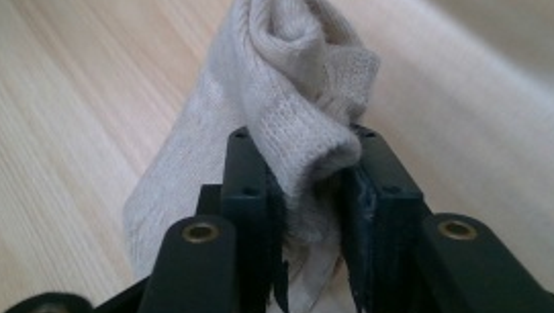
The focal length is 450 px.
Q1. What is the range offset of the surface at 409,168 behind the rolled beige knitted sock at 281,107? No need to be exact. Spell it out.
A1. Fifty-eight millimetres

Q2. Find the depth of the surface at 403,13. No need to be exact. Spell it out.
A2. One hundred forty-five millimetres

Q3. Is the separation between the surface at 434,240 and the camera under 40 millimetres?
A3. Nope

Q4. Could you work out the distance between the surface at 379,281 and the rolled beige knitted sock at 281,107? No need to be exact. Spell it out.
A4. Thirty-four millimetres

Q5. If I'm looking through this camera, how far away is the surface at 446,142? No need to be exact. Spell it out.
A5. One hundred thirty-four millimetres

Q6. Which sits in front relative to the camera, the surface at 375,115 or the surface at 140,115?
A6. The surface at 375,115

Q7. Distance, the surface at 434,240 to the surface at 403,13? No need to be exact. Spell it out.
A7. One hundred millimetres

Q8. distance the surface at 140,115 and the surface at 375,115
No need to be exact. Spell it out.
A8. Eighty-eight millimetres

